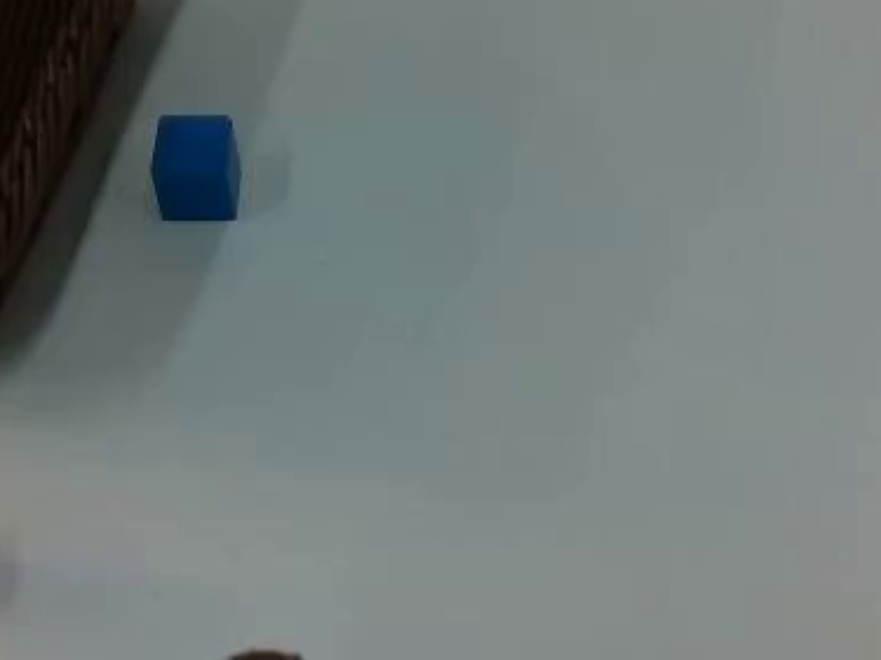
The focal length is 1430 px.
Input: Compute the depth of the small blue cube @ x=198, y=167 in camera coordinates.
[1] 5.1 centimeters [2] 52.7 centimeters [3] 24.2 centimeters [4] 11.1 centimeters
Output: 2
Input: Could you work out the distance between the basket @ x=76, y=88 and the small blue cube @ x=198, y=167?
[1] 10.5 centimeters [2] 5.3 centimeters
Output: 2
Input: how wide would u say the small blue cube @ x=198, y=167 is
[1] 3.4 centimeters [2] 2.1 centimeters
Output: 1
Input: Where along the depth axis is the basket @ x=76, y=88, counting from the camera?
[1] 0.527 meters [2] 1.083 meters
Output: 1
